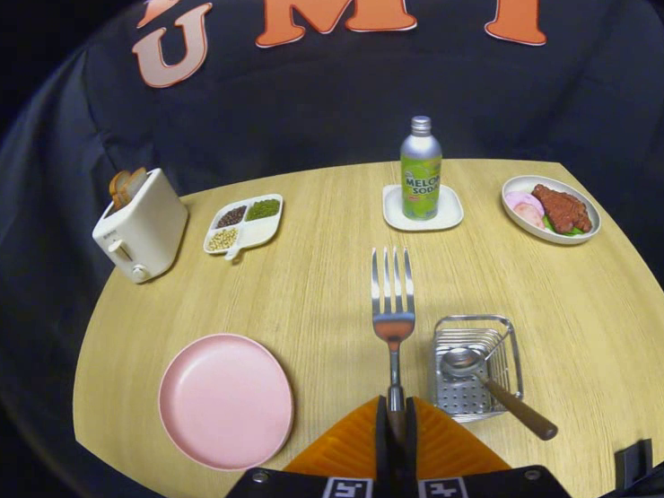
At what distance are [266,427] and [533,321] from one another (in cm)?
35.7

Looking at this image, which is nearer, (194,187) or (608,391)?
(608,391)

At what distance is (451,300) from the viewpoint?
1.144 feet

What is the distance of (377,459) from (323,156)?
0.764m

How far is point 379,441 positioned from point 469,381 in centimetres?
22.3

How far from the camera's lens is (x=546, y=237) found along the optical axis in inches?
14.51

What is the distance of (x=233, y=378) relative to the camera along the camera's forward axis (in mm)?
326

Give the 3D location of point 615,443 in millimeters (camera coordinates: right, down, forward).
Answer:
(300, 244, 128)

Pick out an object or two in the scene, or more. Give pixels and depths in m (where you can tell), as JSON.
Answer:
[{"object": "green soda bottle", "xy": [420, 170], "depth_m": 0.397}, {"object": "pink plate", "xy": [227, 399], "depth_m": 0.307}, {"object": "wire cutlery holder", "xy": [476, 365]}, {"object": "cream toaster", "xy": [142, 225]}, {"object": "round wooden table", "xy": [318, 295], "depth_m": 0.408}, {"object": "small white coaster", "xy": [443, 214], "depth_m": 0.473}]

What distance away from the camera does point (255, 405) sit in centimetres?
29.4

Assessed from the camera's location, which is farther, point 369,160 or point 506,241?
point 369,160

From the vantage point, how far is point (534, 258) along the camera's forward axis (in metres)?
0.363

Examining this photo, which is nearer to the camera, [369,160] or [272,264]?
[272,264]

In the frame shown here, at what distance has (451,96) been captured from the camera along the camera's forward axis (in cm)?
55.0

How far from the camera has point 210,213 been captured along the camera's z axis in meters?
0.666

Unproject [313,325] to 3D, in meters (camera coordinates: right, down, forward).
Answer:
(-0.027, 0.112, 0.372)

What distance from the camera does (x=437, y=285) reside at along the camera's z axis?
371mm

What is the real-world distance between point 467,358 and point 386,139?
60.7 cm
